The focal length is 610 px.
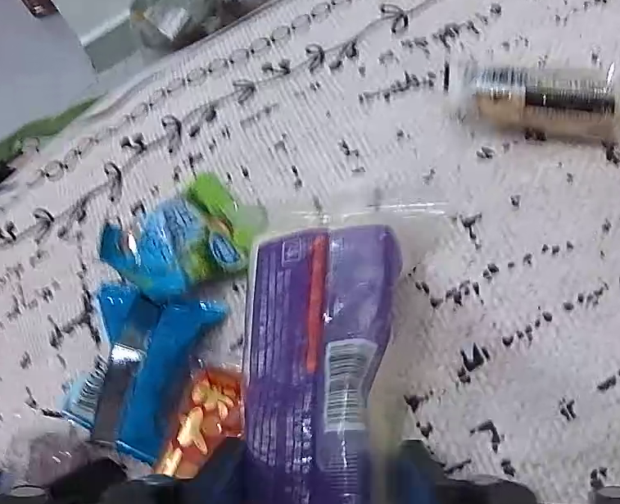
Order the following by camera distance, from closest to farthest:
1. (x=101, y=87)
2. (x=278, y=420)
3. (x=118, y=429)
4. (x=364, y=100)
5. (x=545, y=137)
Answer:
(x=278, y=420), (x=118, y=429), (x=545, y=137), (x=364, y=100), (x=101, y=87)

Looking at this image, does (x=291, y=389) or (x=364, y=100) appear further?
(x=364, y=100)

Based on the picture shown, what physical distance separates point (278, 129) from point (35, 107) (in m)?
1.18

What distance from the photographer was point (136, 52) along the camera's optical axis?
1.16 m

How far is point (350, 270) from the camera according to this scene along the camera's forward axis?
141 millimetres

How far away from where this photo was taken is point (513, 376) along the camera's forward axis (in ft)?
0.51

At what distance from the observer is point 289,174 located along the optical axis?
0.21 metres

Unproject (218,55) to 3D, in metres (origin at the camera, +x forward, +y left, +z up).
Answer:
(0.271, 0.042, 0.091)

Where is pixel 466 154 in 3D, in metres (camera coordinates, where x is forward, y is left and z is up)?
(0.194, -0.051, 0.032)

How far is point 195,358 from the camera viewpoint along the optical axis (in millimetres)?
190

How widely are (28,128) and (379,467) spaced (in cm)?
126.1

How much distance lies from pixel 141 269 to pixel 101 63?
1.12 metres

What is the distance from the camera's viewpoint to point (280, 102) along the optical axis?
235mm

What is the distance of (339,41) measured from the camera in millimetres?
244

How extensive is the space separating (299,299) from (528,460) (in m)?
0.07

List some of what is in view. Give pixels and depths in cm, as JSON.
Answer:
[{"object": "long purple packet", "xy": [314, 356], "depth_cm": 13.4}]

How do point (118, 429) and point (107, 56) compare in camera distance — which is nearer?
point (118, 429)

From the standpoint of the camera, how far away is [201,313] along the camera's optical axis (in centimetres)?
19.0
